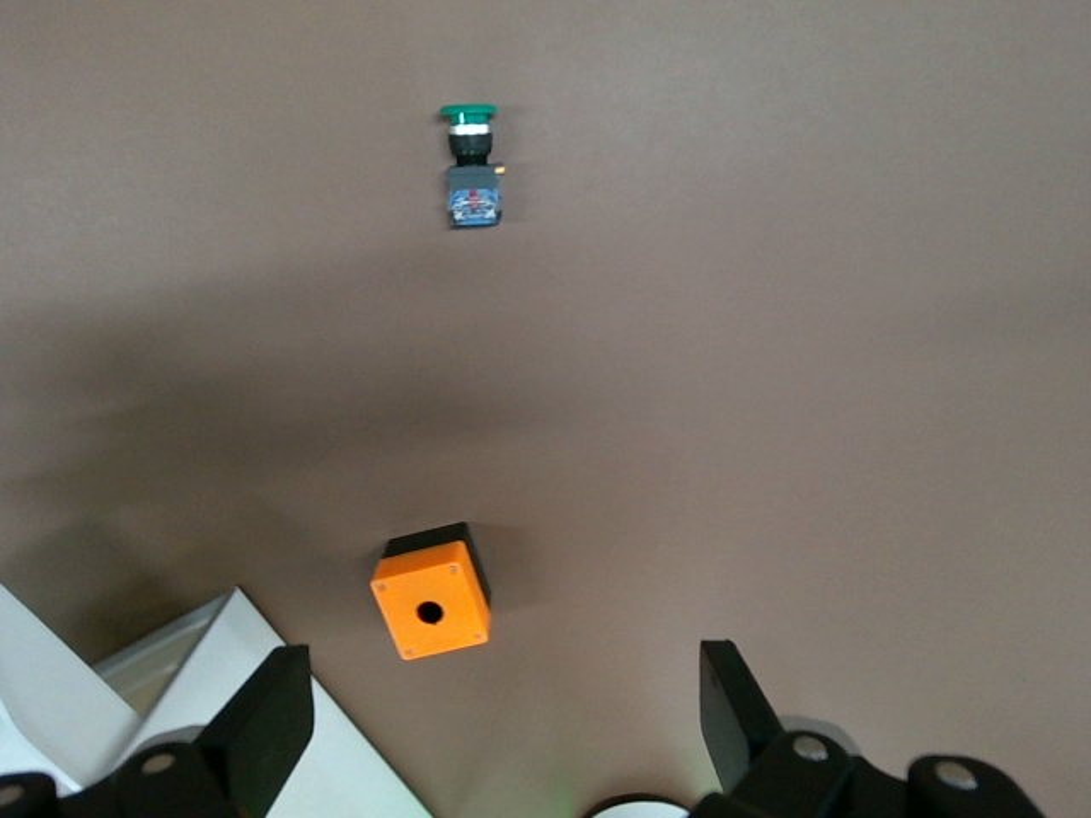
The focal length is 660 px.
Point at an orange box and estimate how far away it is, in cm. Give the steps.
Pixel: (430, 590)
Edges: (416, 534), (445, 652)
Apparent size = √((445 - 416)² + (652 - 534)²) = 122 px
Actual size ≈ 9.8 cm
Depth = focal length × actual size / apparent size = 660 × 9.8 / 122 = 53.0 cm
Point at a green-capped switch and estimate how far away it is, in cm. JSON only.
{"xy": [469, 162], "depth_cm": 44.5}
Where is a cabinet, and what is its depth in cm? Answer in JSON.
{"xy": [173, 684], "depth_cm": 45.7}
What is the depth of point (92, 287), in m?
0.488
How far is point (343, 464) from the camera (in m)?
0.540
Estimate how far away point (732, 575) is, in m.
0.583
